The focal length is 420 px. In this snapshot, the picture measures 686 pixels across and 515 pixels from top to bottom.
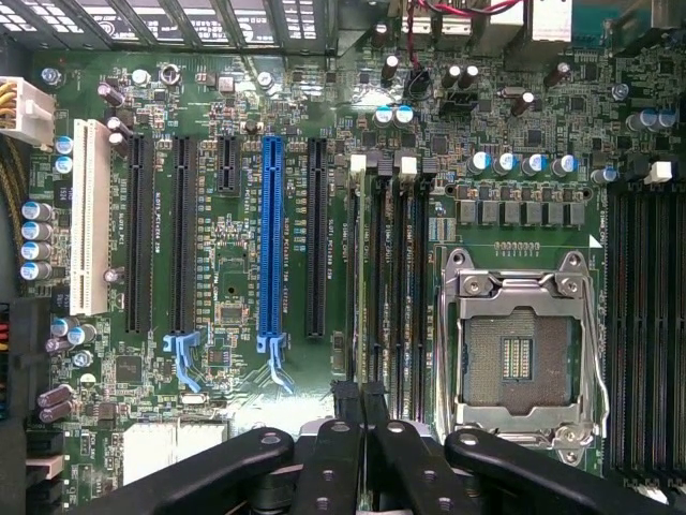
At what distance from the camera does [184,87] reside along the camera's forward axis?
0.20m

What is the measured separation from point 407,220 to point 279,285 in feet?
0.22

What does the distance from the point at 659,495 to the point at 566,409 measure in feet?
0.17

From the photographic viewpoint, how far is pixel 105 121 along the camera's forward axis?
19.6cm

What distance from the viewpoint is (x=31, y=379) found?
18.1 centimetres

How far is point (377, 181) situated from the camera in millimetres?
186

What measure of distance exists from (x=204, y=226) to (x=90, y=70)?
9.1cm

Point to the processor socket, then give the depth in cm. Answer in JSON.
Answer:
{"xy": [522, 350], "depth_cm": 19.7}

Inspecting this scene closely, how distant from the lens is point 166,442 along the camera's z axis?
7.42 inches

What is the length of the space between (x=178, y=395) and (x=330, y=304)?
0.273 ft

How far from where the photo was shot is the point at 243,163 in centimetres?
19.8

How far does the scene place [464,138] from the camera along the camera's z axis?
20.0 centimetres

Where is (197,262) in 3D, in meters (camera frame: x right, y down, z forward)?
(-0.068, 0.000, 0.197)

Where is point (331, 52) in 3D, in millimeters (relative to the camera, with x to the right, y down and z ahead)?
(-5, -99, 197)

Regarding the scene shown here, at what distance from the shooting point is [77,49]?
0.648 feet
